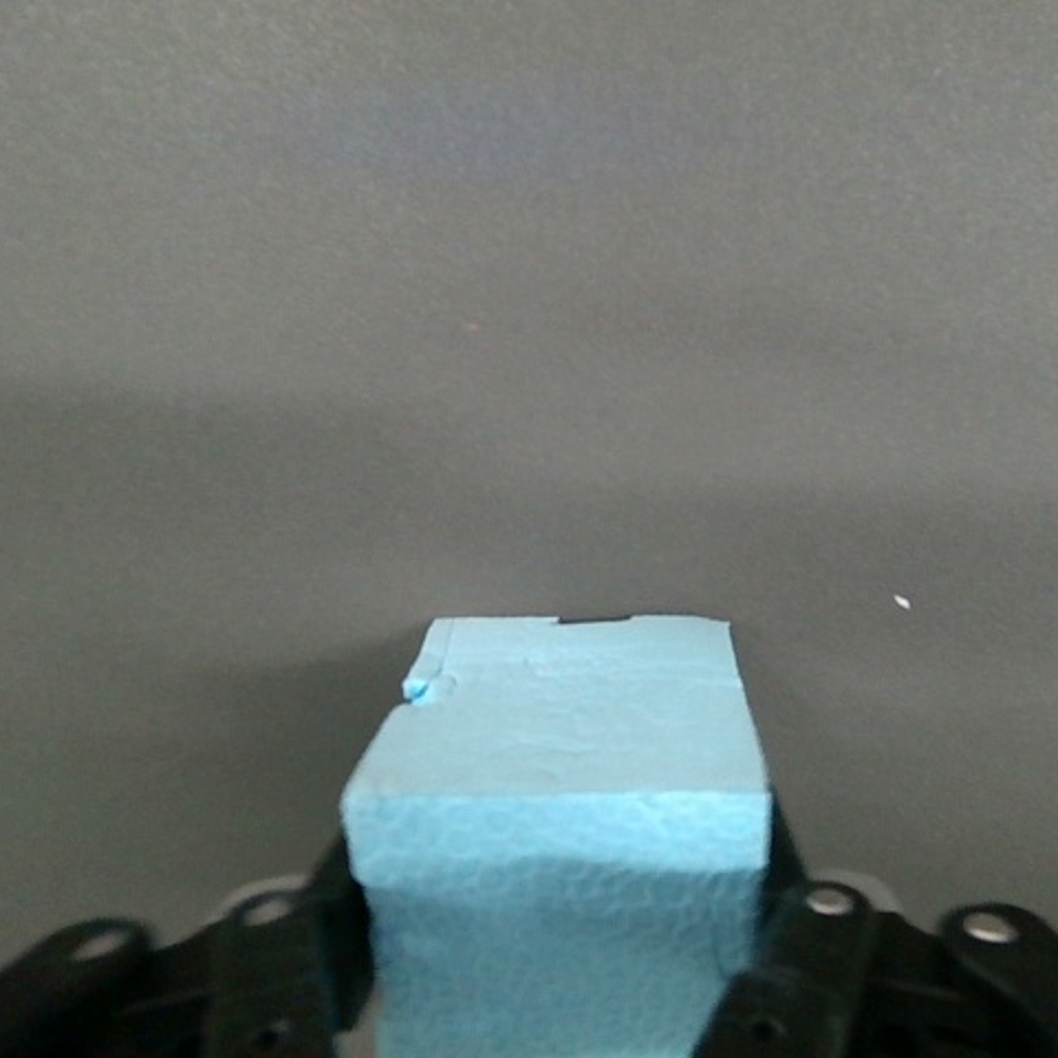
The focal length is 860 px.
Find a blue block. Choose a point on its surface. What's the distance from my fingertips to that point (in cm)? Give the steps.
Where the fingertips would meet: pixel (574, 861), depth ≈ 16.4 cm
Blue block: pixel (556, 814), depth ≈ 11.8 cm
Ahead = object depth − fingertip depth = 11.8 − 16.4 = -4.6 cm
Right of the fingertips ≈ 0.0 cm
Down from the fingertips ≈ -2.4 cm
Straight-line distance = √(ahead² + right² + down²) = √((-4.6)² + 0.0² + (-2.4)²) = 5.2 cm
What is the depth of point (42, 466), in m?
0.160
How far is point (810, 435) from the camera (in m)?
0.161
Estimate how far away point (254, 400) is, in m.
0.158
